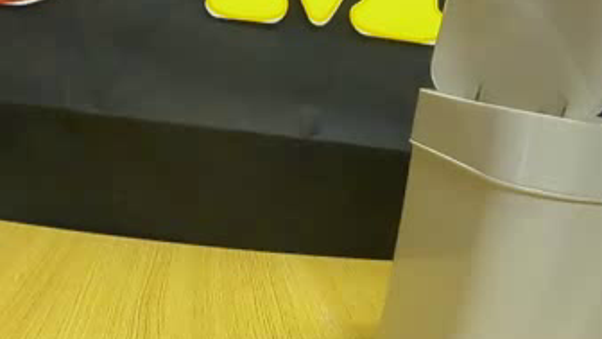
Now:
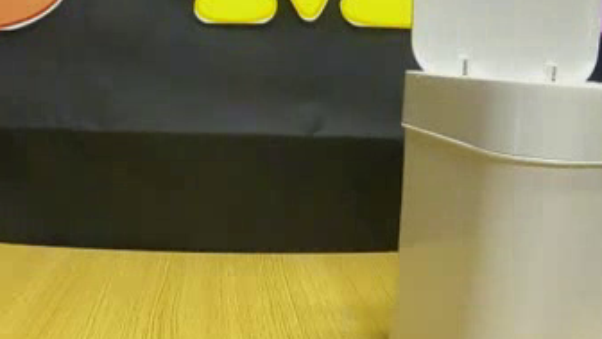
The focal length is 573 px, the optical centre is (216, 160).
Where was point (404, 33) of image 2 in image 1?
[416, 48]
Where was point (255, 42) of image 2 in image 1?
[262, 40]
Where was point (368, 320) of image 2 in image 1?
[352, 326]
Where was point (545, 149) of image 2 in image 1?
[549, 180]
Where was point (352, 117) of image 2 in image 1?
[350, 124]
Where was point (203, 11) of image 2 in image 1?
[214, 5]
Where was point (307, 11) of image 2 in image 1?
[317, 15]
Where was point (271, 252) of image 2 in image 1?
[255, 249]
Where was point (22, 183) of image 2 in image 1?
[14, 162]
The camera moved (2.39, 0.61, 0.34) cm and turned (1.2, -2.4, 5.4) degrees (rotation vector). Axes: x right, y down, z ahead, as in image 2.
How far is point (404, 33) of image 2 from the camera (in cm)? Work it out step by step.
Match in image 1: (416, 48)
Lens distortion: too large to triangulate
Depth ≈ 72.0 cm
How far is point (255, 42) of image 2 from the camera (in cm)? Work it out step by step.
Match in image 1: (262, 40)
Lens distortion: too large to triangulate
Depth ≈ 71.8 cm
